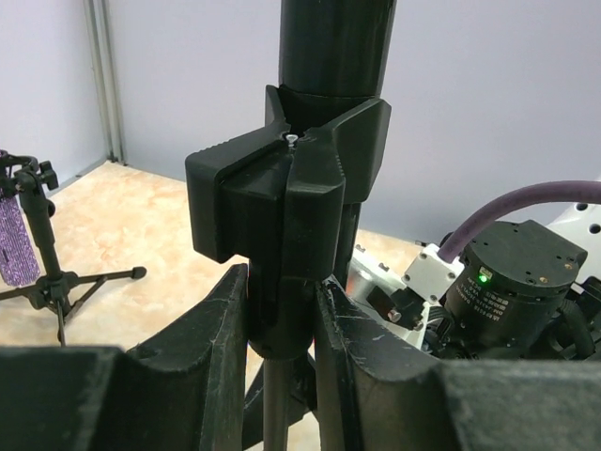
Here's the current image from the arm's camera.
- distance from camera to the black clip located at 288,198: 9 cm
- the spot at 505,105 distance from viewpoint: 62 cm
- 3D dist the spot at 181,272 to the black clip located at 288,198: 51 cm
